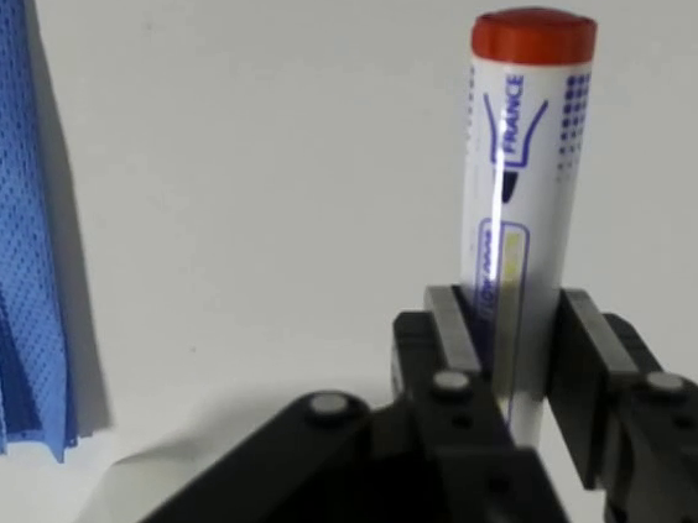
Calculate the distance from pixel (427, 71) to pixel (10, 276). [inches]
6.6 inches.
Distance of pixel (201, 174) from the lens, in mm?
316 millimeters.
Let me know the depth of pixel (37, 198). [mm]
313 millimeters.
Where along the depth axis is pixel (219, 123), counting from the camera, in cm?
30.7 centimeters.
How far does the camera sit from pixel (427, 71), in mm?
295 millimeters.
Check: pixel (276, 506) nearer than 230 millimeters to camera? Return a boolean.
True
